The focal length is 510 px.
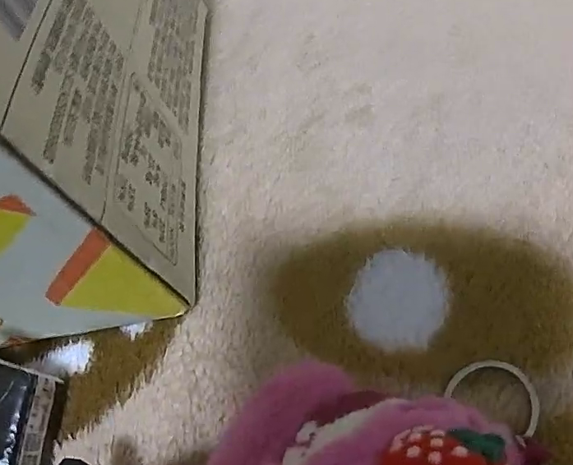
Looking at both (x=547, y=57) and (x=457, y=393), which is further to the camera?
(x=547, y=57)

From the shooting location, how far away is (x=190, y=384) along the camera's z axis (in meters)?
0.129

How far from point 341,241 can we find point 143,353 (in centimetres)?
6.4

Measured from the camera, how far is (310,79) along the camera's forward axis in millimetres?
175

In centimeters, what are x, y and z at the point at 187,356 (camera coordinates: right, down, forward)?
(-2.7, 3.3, 13.4)

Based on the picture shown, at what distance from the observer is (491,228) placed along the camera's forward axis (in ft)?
0.423

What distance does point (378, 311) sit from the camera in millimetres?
126

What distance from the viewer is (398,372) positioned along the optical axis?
11.7 centimetres

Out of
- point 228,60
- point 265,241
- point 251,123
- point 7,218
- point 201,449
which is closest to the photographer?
point 7,218

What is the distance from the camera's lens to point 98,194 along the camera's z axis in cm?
10.4

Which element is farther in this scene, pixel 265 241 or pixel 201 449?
pixel 265 241

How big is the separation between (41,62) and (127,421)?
0.096m

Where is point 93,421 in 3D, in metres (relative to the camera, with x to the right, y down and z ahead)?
(-0.057, 0.053, 0.132)

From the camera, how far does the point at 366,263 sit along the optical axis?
5.25 inches

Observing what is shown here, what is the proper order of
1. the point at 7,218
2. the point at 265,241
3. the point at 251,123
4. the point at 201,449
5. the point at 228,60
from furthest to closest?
the point at 228,60 > the point at 251,123 > the point at 265,241 > the point at 201,449 > the point at 7,218

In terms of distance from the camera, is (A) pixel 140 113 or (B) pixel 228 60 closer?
(A) pixel 140 113

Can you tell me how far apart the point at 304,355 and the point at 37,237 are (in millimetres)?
70

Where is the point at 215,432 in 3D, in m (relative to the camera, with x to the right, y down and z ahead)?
(-0.018, 0.050, 0.121)

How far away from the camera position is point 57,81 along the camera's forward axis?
0.309 feet

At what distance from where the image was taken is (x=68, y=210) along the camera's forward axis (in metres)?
0.095

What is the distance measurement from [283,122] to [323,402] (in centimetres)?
9.9

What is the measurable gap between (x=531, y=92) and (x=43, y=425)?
0.184 metres

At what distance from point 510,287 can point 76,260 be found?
0.345 feet
